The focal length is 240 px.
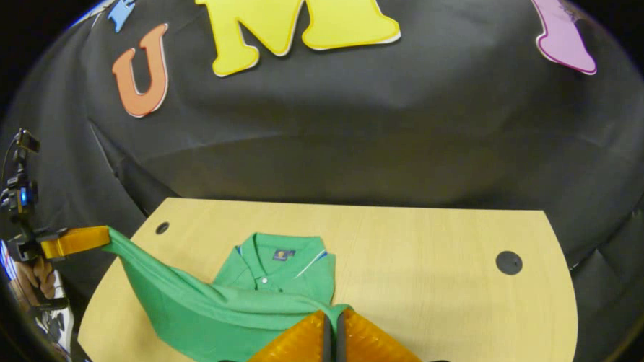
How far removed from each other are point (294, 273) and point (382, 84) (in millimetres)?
386

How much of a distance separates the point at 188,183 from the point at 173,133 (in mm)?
189

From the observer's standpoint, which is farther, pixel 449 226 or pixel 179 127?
pixel 179 127

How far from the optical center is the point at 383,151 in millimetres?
402

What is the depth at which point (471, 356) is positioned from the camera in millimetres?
171

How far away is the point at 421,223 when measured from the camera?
0.419 metres

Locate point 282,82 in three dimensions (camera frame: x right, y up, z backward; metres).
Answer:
(-0.072, 0.203, -0.380)

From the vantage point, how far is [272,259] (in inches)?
16.12

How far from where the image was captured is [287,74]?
369mm

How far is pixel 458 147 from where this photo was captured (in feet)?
1.131

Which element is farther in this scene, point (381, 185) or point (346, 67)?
point (381, 185)

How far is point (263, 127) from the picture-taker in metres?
0.450

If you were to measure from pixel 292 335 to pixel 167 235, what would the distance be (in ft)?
2.002

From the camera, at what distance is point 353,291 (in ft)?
1.053

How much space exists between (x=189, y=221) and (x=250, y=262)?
0.292 meters

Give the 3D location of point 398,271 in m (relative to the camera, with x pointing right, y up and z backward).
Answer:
(0.125, -0.166, -0.337)

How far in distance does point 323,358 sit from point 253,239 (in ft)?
1.365

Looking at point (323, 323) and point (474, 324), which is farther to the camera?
point (474, 324)

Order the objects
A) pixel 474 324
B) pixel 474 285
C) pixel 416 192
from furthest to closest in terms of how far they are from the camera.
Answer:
pixel 416 192
pixel 474 285
pixel 474 324

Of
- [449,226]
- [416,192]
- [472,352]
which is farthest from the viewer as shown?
[416,192]

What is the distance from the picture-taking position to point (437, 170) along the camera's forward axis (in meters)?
0.391

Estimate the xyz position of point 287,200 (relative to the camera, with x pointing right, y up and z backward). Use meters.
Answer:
(-0.085, -0.055, -0.568)

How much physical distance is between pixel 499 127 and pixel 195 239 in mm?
693
